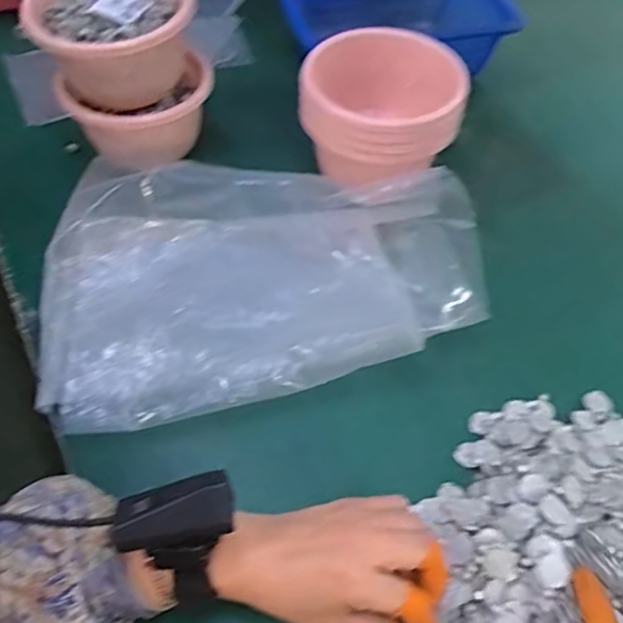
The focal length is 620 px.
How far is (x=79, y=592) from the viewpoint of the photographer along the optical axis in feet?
1.20

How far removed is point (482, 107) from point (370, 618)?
1.930ft

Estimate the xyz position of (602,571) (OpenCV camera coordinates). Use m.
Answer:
(0.187, 0.167, 0.398)

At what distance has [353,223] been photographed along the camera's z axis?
0.56m

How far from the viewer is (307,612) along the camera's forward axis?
37.2 centimetres

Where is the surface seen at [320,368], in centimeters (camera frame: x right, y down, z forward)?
(0.7, 4.4, 48.4)

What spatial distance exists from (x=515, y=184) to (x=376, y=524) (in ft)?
1.43

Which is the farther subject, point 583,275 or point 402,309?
point 583,275

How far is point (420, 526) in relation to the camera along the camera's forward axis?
382mm

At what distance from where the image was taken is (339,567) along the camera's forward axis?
36.3 cm

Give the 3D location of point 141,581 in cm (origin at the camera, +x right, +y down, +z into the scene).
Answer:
(-10.2, 16.2, 37.1)

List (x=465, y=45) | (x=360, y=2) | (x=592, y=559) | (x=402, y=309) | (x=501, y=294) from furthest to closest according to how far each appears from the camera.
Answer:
(x=360, y=2)
(x=465, y=45)
(x=501, y=294)
(x=402, y=309)
(x=592, y=559)

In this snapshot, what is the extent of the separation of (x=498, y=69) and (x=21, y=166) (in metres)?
0.59

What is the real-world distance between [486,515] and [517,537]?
24mm

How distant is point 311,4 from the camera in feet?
2.60

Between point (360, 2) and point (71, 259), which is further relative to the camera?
point (360, 2)

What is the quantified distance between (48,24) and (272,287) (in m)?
0.30

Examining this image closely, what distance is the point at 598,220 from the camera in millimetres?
674

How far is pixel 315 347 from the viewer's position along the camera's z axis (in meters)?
0.48

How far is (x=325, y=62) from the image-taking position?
58.4 cm

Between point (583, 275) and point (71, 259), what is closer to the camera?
point (71, 259)

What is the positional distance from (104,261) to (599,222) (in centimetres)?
51.5

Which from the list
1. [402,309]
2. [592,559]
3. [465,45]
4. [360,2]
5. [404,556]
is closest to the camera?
[404,556]
